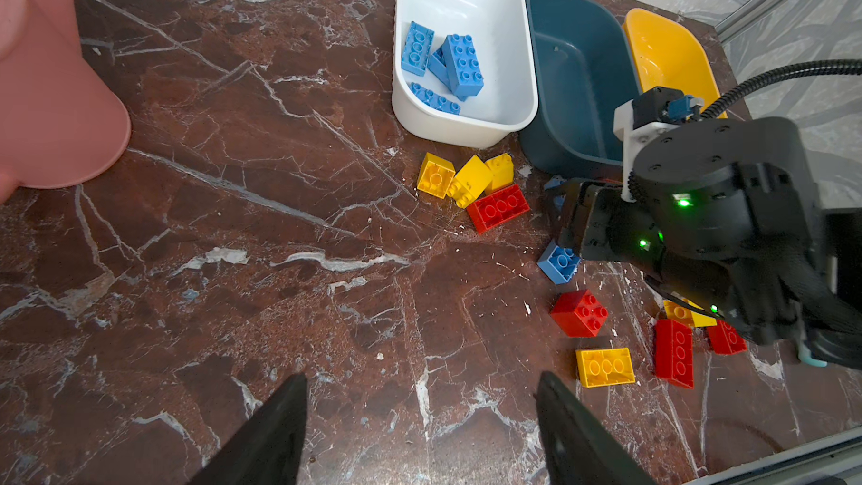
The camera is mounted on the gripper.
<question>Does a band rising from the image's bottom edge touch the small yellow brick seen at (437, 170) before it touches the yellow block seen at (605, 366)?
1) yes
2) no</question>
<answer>2</answer>
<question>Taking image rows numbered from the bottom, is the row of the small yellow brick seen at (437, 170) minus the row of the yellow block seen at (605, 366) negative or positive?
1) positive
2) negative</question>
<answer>1</answer>
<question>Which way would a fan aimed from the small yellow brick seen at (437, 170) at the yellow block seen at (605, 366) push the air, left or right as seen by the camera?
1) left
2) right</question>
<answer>2</answer>
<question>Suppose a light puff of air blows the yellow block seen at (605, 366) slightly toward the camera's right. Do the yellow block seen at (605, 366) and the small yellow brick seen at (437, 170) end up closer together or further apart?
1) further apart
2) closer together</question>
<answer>1</answer>
